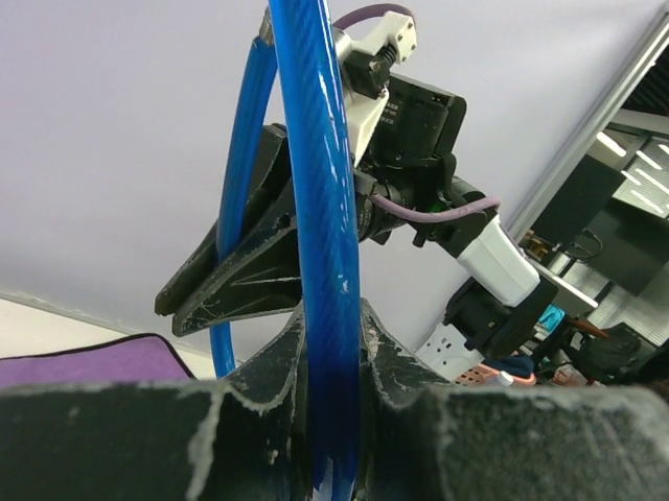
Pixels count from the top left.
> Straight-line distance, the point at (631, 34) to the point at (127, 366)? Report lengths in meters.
1.000 meters
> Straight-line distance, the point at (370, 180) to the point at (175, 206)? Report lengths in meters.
0.548 meters
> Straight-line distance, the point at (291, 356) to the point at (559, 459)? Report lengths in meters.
0.066 meters
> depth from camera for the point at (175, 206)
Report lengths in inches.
27.1 inches
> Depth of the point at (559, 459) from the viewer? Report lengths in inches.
1.2 inches
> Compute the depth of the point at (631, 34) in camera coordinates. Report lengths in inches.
27.2 inches
